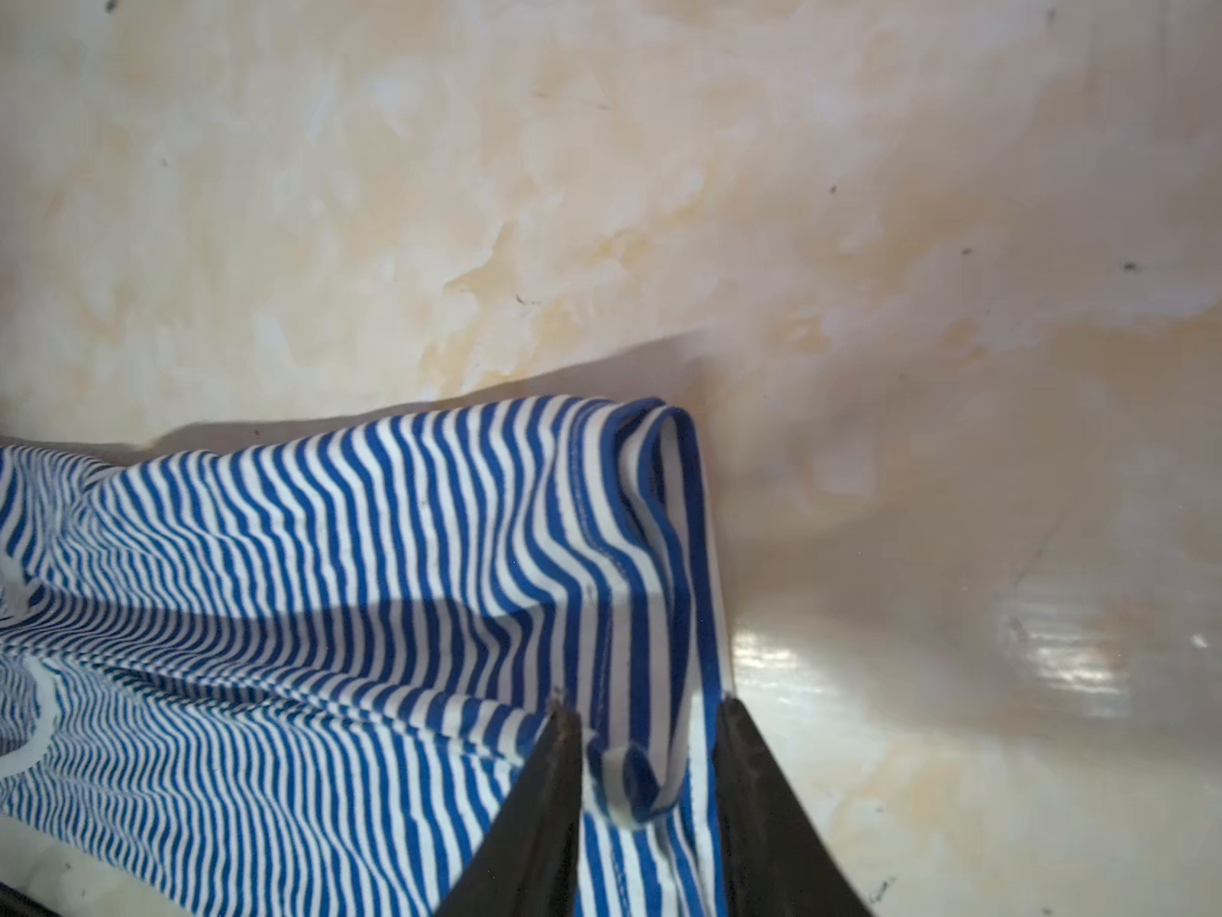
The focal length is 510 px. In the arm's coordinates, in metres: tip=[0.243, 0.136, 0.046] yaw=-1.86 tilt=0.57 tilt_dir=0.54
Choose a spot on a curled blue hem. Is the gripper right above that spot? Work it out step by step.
Curled blue hem: pixel (674, 556)
Where the gripper would land: (687, 666)
Gap right in the picture ≈ -0.004 m
Gap up in the picture ≈ 0.022 m
Picture right, in the arm's axes = (cos(yaw), sin(yaw)) = (cos(-1.86), sin(-1.86)) = (-0.285, -0.958)
Picture up, in the arm's axes = (-sin(yaw), cos(yaw)) = (0.958, -0.285)
Move = gap right · picture right + gap up · picture up = -0.004 · (-0.285, -0.958) + 0.022 · (0.958, -0.285) = (0.022, -0.002) m
New position = tip + move = (0.243, 0.136) + (0.022, -0.002) = (0.265, 0.134) m
Distance to move = √(0.022² + (-0.002)²) = 0.022 m
Lined up (within 0.02 m)? 0.022 ≥ 0.02, so no
